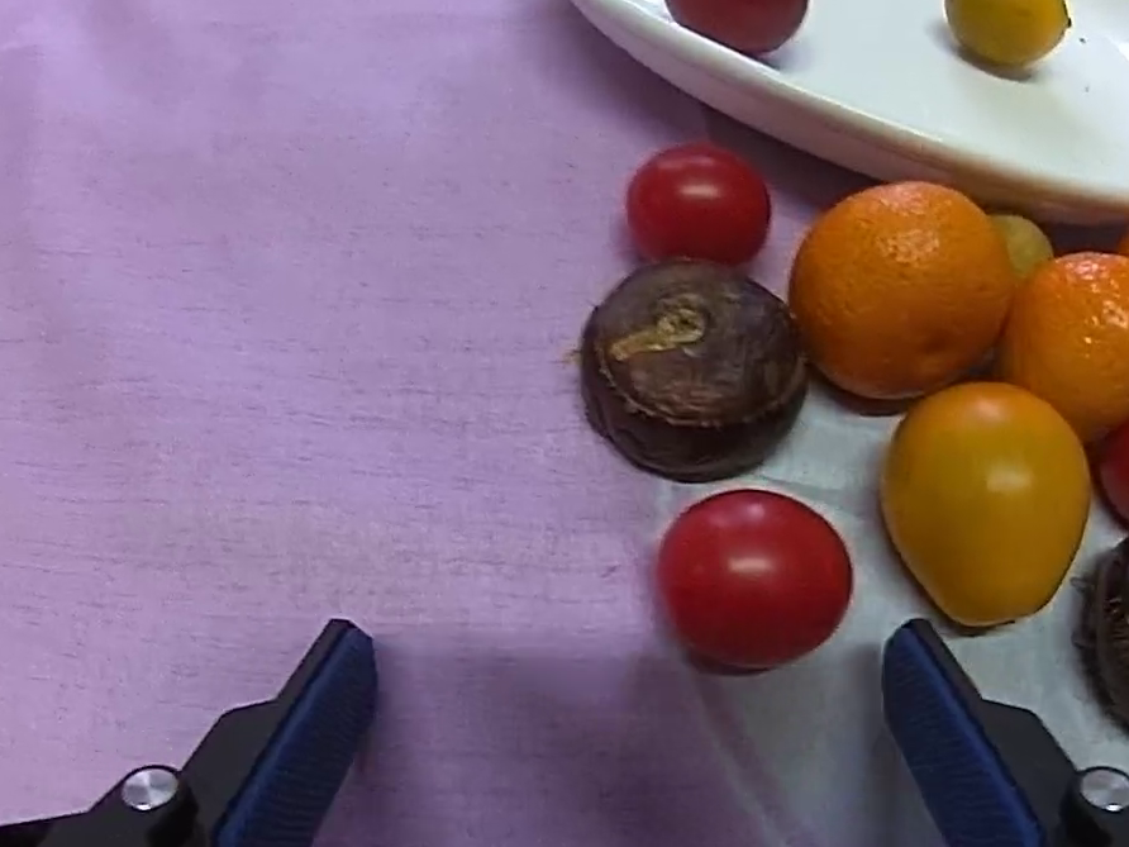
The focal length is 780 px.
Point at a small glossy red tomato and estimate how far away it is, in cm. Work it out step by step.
Pixel: (753, 571)
Edge pixels: (666, 613), (842, 542)
Span in pixels = √((842 - 666)² + (613 - 542)²) = 190 px
Real span ≈ 2.8 cm
Depth = focal length · real span / span in pixels = 780 · 2.8 / 190 = 11.5 cm
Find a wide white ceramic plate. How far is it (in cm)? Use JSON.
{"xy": [1127, 120], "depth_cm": 21.9}
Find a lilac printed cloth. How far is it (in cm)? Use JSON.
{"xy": [148, 326], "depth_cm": 15.2}
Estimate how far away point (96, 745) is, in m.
0.107
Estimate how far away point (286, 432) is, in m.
0.142
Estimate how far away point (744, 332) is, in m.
0.135
